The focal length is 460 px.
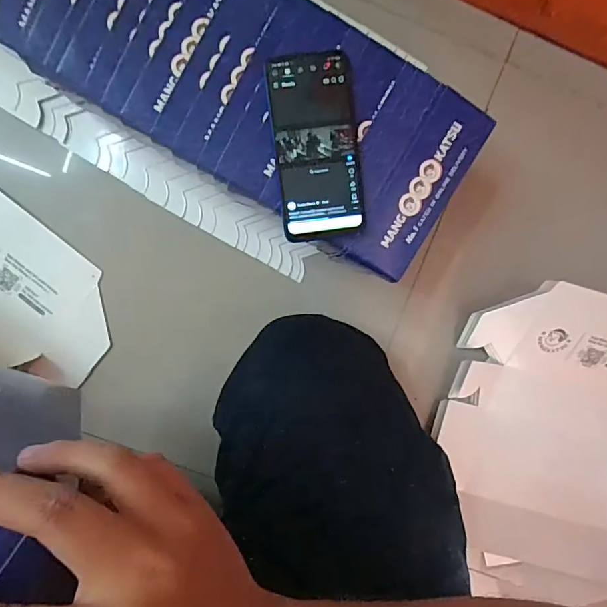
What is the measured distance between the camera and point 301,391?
42.5cm

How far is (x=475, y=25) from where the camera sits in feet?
1.879

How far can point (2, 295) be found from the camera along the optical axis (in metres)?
0.540

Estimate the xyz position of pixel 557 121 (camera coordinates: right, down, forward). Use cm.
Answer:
(32.4, -23.2, 58.9)

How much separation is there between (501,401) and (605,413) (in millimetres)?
136

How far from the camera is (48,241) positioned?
537mm

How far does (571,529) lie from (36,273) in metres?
0.732

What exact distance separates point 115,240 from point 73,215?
2.11 inches

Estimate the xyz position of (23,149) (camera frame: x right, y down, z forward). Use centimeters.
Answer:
(-31.8, -17.5, 52.0)

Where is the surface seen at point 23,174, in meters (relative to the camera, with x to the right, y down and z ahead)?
(-0.320, -0.147, 0.522)

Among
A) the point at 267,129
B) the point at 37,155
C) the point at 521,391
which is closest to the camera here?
the point at 267,129

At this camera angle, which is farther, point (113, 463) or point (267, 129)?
point (267, 129)

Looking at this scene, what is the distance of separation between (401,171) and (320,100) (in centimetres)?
10.0

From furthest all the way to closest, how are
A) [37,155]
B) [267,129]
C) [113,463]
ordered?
[37,155] → [267,129] → [113,463]

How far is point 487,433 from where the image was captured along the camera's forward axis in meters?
0.582

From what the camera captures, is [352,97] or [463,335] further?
[463,335]

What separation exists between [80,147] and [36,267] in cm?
15.1

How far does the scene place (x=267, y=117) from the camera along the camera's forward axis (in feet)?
1.378

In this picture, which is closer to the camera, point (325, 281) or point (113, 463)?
point (113, 463)

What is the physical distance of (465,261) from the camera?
58.5cm

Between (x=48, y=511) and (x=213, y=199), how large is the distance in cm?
43.1

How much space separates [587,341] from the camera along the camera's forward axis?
552 millimetres

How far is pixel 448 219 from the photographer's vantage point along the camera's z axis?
564mm
